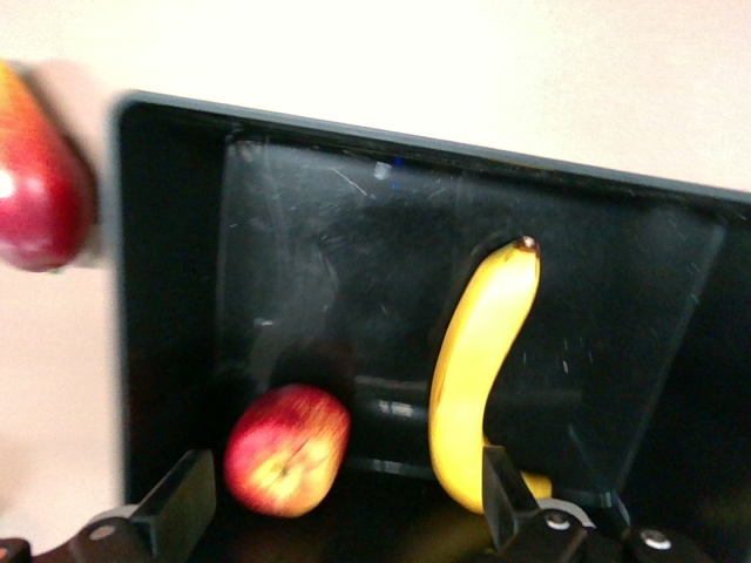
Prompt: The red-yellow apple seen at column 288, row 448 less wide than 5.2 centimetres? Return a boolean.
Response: False

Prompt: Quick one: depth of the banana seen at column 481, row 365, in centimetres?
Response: Roughly 27.3 centimetres.

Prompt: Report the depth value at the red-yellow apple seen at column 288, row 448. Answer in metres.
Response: Roughly 0.259 metres.

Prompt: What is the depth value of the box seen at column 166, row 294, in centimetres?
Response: Roughly 23.3 centimetres.

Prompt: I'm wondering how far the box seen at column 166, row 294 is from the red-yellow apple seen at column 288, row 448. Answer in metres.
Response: Roughly 0.109 metres.

